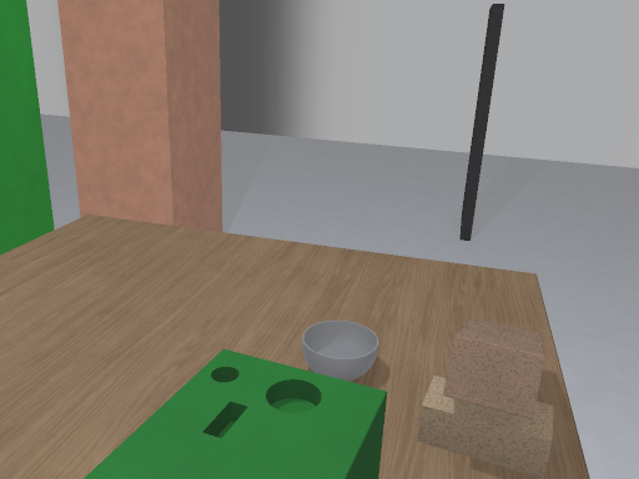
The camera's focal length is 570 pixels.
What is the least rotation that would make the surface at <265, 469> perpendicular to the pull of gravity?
0°
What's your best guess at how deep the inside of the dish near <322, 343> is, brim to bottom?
2.3 centimetres
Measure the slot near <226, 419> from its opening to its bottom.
1.3 centimetres
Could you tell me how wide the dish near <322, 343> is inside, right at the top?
6.2 centimetres
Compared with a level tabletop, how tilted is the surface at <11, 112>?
90°
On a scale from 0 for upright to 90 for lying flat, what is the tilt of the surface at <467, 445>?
0°
